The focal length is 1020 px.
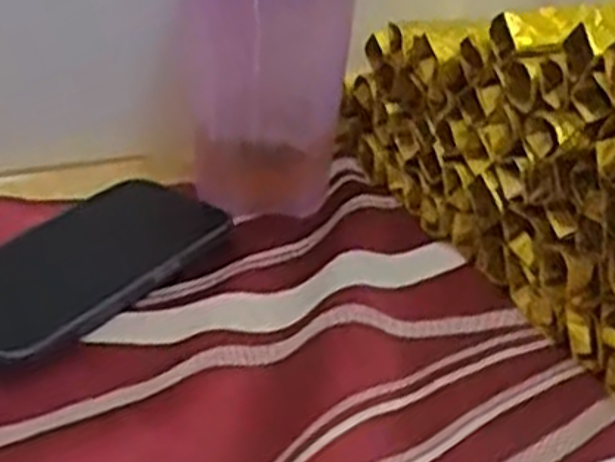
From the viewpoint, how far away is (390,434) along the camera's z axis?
15.44 inches

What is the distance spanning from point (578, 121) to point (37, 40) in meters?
0.260

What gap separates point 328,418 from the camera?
1.271 feet

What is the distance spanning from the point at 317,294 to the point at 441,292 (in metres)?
0.065

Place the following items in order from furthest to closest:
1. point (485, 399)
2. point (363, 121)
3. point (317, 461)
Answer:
point (363, 121), point (485, 399), point (317, 461)

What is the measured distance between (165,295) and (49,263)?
77 mm

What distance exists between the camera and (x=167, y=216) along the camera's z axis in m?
0.545

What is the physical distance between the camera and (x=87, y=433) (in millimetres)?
387

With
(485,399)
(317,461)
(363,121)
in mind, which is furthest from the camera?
(363,121)

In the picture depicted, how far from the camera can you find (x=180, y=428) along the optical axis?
389mm

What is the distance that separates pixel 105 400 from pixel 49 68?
0.674ft

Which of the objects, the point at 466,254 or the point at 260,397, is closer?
the point at 260,397

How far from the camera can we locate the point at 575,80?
431mm

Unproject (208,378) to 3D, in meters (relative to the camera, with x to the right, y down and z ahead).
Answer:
(-0.040, 0.059, 0.416)

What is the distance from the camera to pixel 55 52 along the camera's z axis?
0.521 m

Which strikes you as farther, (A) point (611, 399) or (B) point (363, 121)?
(B) point (363, 121)

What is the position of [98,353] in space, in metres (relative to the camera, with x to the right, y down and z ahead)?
(-0.087, 0.051, 0.431)

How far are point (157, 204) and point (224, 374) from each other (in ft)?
0.487

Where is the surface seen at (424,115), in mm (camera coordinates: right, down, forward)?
(62, -62, 543)

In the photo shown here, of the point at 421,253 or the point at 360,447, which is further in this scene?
the point at 421,253

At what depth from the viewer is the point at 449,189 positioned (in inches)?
20.43

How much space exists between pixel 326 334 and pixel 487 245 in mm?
108

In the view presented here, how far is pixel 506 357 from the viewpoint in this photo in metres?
0.446
